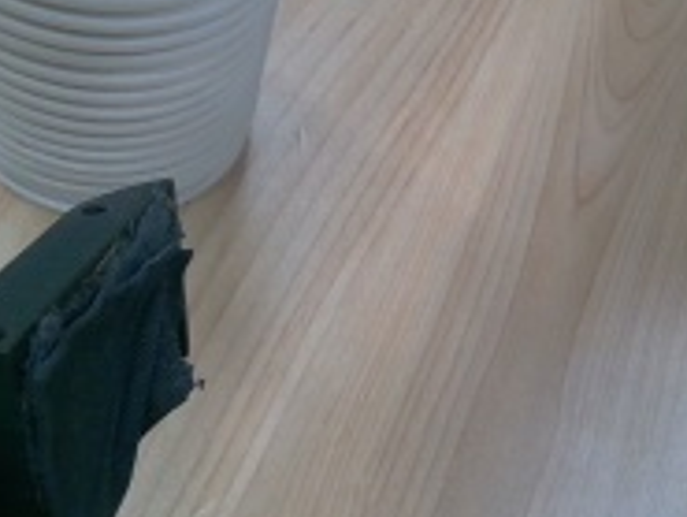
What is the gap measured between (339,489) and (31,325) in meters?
0.128

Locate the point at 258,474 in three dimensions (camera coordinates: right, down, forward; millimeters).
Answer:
(-18, 47, 183)

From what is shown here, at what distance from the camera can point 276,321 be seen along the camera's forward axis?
199 mm

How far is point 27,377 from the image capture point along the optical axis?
68mm

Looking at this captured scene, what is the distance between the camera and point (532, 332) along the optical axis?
0.213 metres

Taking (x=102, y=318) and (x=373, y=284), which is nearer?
(x=102, y=318)

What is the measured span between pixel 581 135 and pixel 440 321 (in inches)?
3.25

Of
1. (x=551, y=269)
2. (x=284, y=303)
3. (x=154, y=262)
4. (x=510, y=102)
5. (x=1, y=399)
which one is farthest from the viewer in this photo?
(x=510, y=102)

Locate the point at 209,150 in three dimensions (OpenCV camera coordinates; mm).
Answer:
(-31, -25, 191)

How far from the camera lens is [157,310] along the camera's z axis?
0.293ft

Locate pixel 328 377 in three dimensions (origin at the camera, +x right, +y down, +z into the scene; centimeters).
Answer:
(-0.3, 2.8, 19.7)

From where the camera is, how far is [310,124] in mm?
226

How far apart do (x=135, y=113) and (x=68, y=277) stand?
9.5cm

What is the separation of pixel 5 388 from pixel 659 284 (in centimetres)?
20.1

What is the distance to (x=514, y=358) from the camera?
20.9 cm

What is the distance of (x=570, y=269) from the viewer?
224 millimetres

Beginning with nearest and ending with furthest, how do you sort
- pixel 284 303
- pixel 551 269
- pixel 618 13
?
pixel 284 303, pixel 551 269, pixel 618 13

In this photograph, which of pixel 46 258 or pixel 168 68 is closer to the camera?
pixel 46 258

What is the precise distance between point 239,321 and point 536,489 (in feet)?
0.271

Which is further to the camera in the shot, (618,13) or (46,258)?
(618,13)

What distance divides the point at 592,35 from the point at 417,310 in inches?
4.94

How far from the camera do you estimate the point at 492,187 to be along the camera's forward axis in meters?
0.230

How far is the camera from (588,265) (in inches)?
8.90
